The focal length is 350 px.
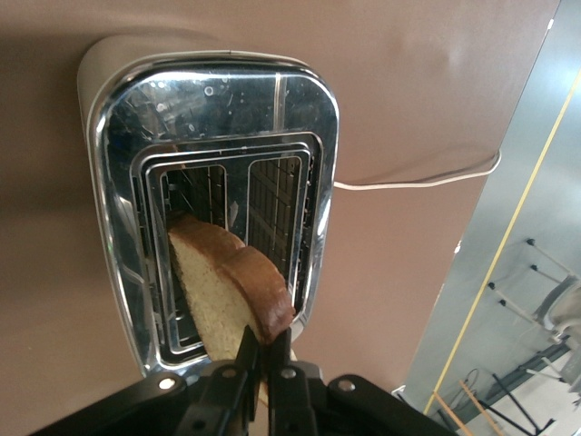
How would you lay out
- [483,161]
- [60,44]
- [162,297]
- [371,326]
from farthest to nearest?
1. [371,326]
2. [483,161]
3. [60,44]
4. [162,297]

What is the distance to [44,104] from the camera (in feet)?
0.976

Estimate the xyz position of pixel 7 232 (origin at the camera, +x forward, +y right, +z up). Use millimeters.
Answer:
(327, -268, -13)

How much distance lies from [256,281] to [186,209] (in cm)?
13.0

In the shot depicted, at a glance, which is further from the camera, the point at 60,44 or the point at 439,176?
the point at 439,176

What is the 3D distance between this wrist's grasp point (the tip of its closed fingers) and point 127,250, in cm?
10.3

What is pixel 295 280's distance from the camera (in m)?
0.294

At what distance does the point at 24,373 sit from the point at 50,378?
0.094 feet

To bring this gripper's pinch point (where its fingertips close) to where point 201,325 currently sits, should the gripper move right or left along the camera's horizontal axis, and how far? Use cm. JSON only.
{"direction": "left", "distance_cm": 4.7}

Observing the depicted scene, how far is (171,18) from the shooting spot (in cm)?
31.4

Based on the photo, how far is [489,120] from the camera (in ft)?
2.038

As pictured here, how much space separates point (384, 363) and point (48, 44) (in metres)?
0.884

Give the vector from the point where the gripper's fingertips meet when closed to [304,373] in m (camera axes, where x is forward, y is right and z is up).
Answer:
(-0.044, 0.015, 0.007)

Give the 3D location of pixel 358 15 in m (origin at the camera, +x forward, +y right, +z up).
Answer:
(0.403, 0.076, 0.235)

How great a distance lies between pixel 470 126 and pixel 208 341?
1.893ft

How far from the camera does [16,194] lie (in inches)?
12.48

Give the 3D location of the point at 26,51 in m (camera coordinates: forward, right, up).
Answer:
(0.276, -0.211, 0.133)

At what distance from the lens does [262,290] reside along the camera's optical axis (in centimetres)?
14.4

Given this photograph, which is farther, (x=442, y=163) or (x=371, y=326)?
(x=371, y=326)

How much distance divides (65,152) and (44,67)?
0.072 metres

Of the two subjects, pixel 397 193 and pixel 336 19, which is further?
pixel 397 193

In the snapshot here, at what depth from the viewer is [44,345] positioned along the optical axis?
0.397 m

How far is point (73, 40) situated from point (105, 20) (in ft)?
0.103

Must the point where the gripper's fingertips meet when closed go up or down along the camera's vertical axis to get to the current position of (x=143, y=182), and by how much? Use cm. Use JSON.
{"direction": "up", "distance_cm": 8.0}

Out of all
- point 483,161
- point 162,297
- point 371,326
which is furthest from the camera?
point 371,326

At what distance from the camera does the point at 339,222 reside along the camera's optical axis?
1.807ft

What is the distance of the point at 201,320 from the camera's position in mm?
215
